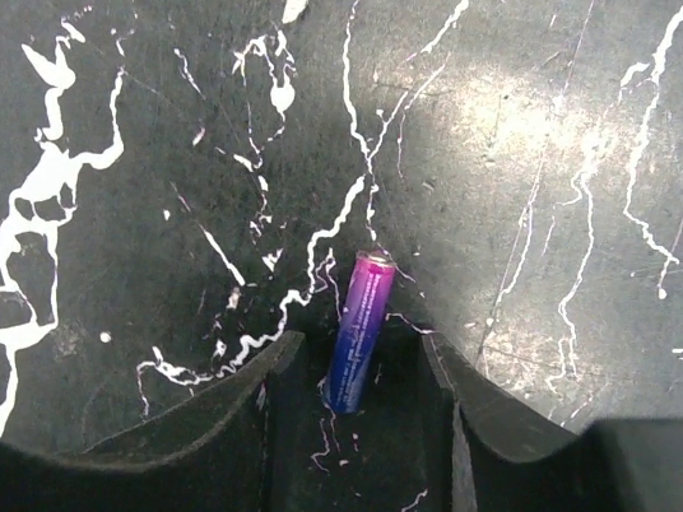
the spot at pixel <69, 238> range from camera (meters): 0.15
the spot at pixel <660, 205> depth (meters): 0.14
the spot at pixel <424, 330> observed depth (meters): 0.15
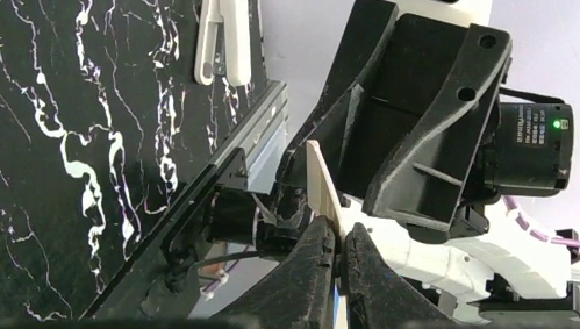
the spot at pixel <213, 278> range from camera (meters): 0.63
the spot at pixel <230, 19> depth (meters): 0.51
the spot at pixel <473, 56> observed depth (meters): 0.23
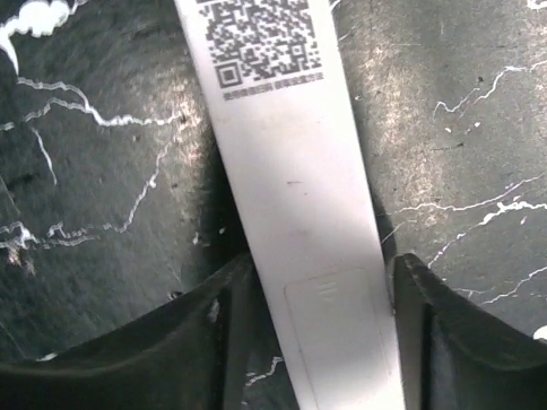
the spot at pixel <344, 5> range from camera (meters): 0.13
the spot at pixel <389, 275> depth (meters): 0.16
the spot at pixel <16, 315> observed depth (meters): 0.17
